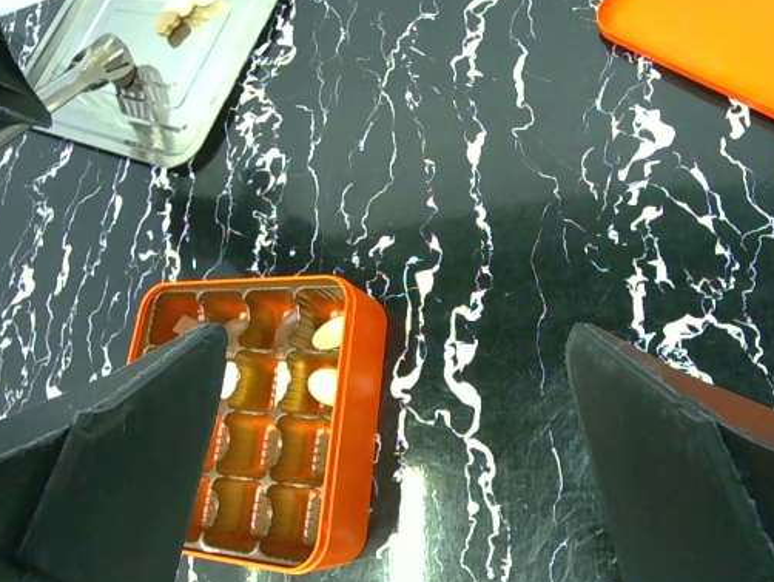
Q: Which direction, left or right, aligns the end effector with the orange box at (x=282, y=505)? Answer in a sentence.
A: With respect to the fingers, the orange box at (x=282, y=505) is located on the left.
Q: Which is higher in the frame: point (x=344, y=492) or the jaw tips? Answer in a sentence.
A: In the frame, the jaw tips appear higher than point (x=344, y=492).
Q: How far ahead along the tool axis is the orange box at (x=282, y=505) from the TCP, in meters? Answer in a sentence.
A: Depth-wise, along the approach, the orange box at (x=282, y=505) lies in front of the fingers by 0.053 meters.
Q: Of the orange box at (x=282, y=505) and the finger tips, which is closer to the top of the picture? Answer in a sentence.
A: The finger tips are closer to the top edge than the orange box at (x=282, y=505).
